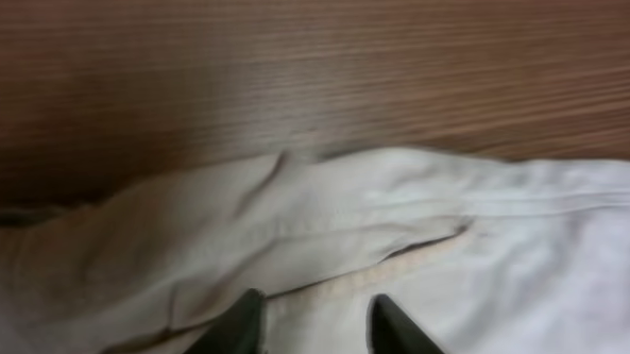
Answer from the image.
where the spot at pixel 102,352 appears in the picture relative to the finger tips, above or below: below
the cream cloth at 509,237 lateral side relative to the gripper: right
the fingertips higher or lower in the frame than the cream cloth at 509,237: lower
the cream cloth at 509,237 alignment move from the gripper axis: right: 0.107 meters; down: 0.039 meters
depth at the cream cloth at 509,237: 0.192 meters
